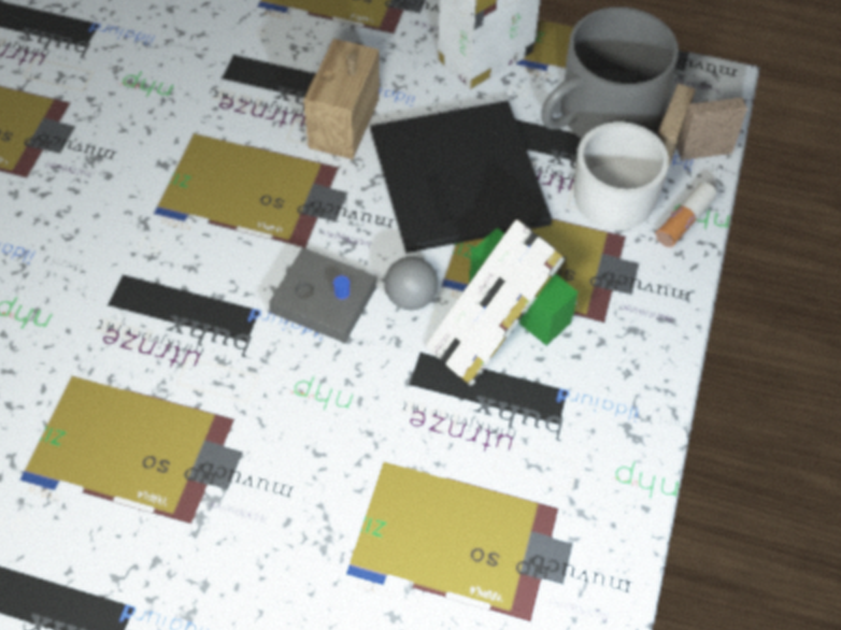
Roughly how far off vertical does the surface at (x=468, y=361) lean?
54 degrees.
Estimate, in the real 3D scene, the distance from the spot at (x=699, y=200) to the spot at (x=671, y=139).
0.057 m.
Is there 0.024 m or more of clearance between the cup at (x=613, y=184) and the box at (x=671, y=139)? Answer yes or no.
No.
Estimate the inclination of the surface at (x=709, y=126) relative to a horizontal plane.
90 degrees.
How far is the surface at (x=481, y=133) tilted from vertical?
90 degrees.
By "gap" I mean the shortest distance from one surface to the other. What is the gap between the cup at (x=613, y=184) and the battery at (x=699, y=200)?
0.014 m.
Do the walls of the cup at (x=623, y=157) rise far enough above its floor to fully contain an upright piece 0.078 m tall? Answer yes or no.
No.
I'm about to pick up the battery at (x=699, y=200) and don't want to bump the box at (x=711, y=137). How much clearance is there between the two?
0.033 m.
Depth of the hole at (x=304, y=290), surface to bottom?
0.005 m.
